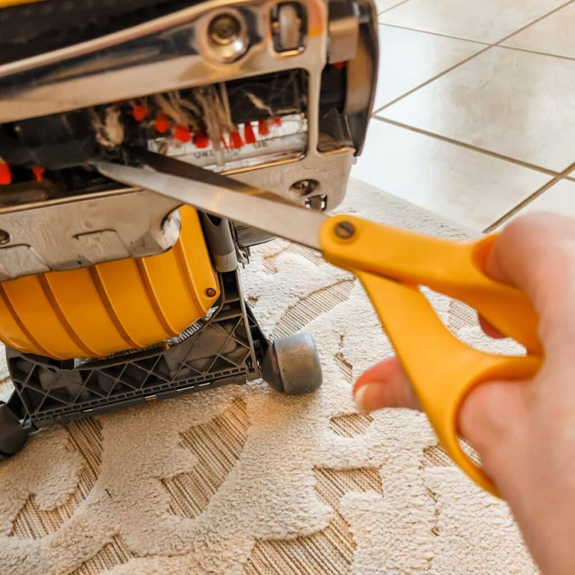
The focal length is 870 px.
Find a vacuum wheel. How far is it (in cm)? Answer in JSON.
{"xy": [292, 365], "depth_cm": 53.1}
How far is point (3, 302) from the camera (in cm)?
45.2
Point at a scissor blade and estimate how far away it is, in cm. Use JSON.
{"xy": [226, 202], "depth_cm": 36.0}
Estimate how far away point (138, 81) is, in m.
0.34
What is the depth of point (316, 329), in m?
0.60
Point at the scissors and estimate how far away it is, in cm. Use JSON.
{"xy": [384, 284], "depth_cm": 33.8}
